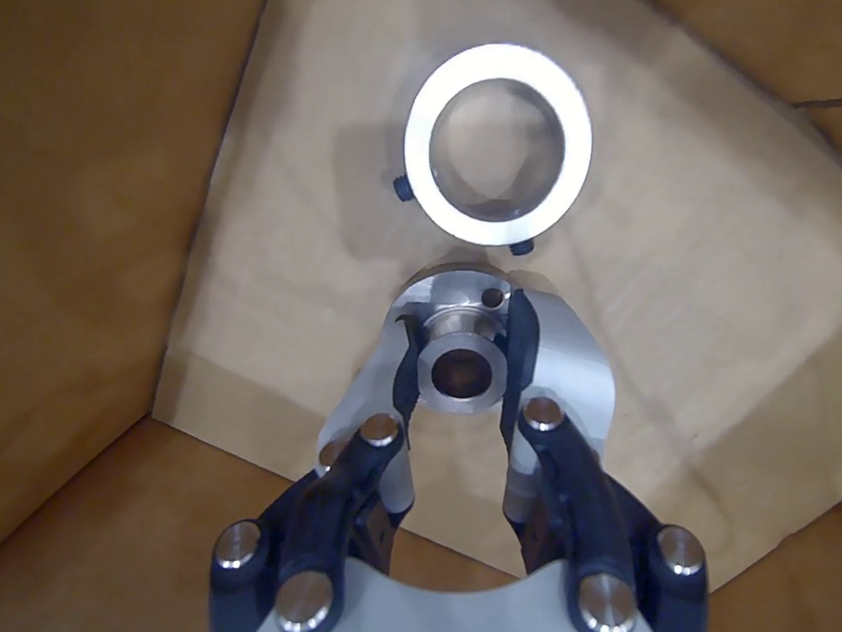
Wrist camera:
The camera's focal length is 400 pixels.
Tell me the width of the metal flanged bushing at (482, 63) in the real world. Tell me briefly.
Around 4.9 cm across.
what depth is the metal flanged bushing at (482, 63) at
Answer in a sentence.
Its depth is about 9.5 cm.
